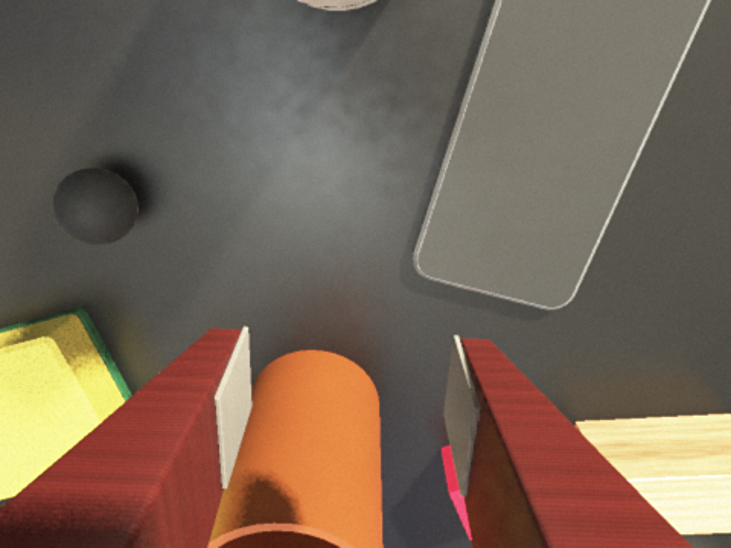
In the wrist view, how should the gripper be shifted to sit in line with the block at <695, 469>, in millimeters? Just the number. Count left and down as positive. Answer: [-149, 117]
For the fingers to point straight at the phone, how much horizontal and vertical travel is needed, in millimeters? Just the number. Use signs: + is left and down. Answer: [-76, -20]
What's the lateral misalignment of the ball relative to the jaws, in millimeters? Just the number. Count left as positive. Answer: 99
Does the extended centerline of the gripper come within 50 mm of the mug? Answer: No
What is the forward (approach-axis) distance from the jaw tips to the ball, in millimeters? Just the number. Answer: 110
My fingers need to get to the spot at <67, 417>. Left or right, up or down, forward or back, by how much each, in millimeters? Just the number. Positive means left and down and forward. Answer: [128, 96, 106]
